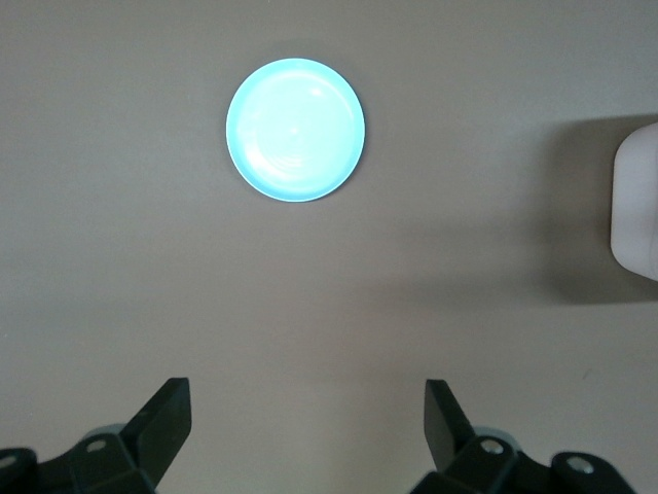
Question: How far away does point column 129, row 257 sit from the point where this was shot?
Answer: Around 58.3 centimeters.

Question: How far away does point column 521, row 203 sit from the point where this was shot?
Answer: Around 55.4 centimeters.

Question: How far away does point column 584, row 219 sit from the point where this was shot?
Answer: Around 55.5 centimeters.

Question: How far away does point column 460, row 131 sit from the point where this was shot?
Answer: Around 54.3 centimeters.

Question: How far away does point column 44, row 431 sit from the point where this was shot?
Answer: Around 62.9 centimeters.

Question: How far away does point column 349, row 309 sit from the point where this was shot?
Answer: Around 58.4 centimeters.

